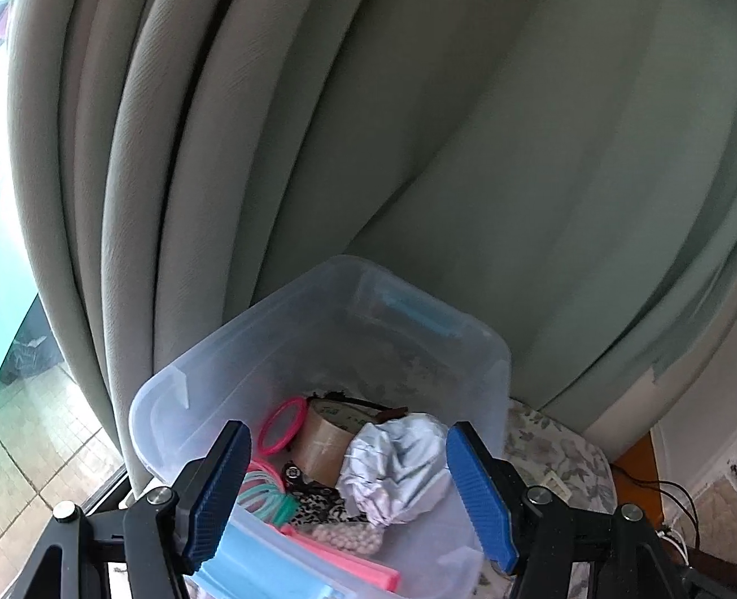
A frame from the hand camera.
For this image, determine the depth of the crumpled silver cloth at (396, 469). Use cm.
21.2 cm

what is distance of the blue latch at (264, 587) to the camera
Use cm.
12.5 cm

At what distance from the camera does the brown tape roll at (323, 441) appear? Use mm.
279 mm

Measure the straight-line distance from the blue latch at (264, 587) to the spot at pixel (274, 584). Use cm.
0.6 cm

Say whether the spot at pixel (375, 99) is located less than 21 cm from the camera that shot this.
no

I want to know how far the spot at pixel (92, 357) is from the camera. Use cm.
26.7 cm

